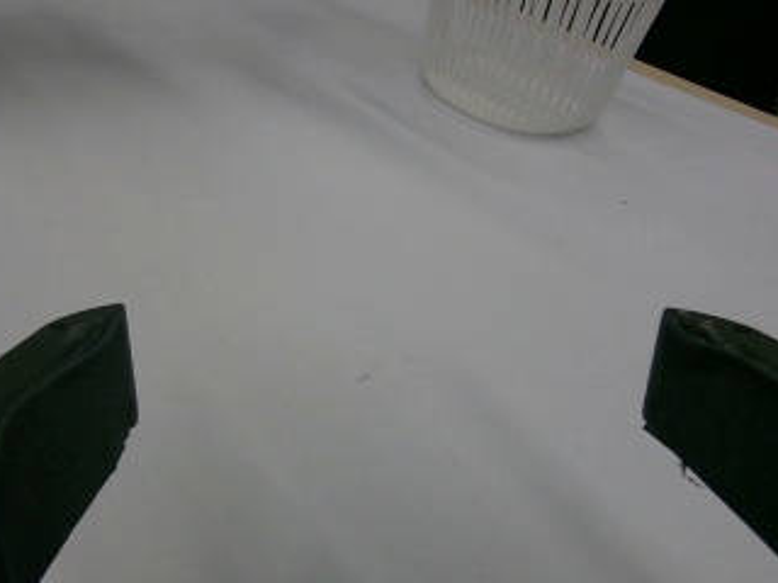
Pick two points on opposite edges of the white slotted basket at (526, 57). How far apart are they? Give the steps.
Physical size ~ 12.2 cm
Edge pixels: (424, 66), (626, 66)
Apparent size = 626 - 424 = 202 px
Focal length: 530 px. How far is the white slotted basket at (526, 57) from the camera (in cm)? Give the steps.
Depth = focal length * physical size / apparent size = 530 * 12.2 / 202 = 32.0 cm
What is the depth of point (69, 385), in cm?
6.8
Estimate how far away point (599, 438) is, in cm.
17.8
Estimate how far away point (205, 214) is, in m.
0.242
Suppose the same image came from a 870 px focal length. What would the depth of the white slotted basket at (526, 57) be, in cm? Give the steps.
Depth = focal length * physical size / apparent size = 870 * 12.2 / 202 = 52.5 cm
